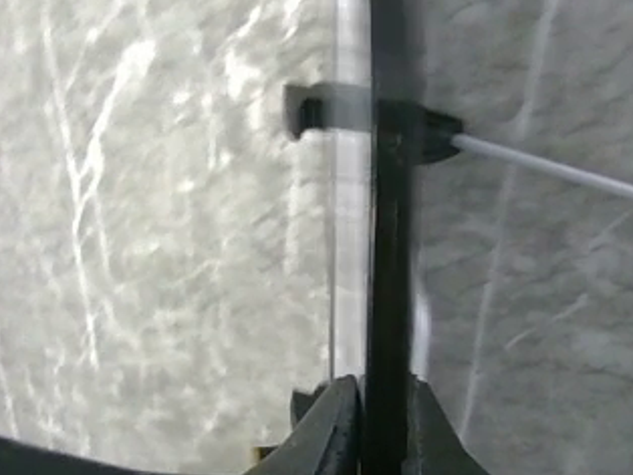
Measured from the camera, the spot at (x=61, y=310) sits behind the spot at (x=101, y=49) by 135 millimetres.
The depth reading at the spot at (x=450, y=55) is 282 millimetres.
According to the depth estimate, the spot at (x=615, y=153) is 250 millimetres from the camera.
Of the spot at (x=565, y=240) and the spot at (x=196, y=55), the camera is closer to the spot at (x=565, y=240).
